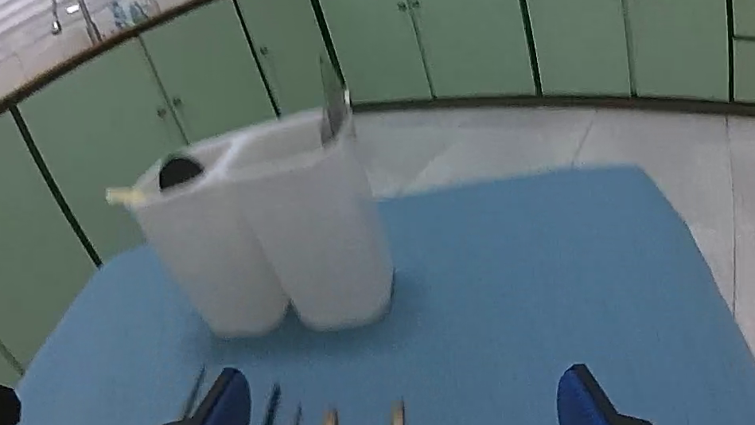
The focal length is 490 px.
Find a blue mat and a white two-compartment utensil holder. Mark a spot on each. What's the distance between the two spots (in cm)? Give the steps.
Blue mat: at (523, 306), depth ≈ 29.1 cm
White two-compartment utensil holder: at (285, 242), depth ≈ 27.9 cm
Difference in the image plane ≈ 14.7 cm
Depth difference = 29.1 - 27.9 = 1.2 cm
Distance = sqrt(difference in the image plane^2 + depth difference^2) = sqrt(14.7^2 + 1.2^2) = 14.7 cm
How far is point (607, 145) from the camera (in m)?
1.443
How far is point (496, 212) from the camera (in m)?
0.382
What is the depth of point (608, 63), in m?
1.535
